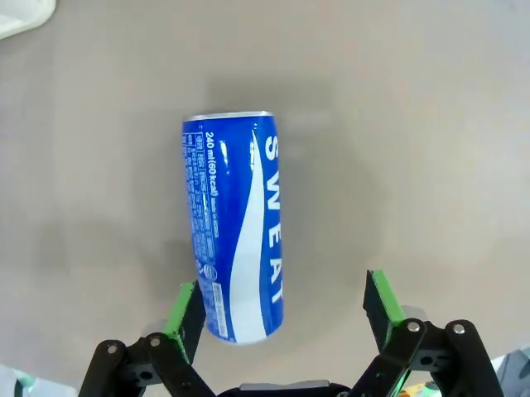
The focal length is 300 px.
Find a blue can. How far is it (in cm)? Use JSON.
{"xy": [230, 148], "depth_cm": 13.7}
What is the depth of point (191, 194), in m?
0.151
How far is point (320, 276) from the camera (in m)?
0.215
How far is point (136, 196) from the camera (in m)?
0.188
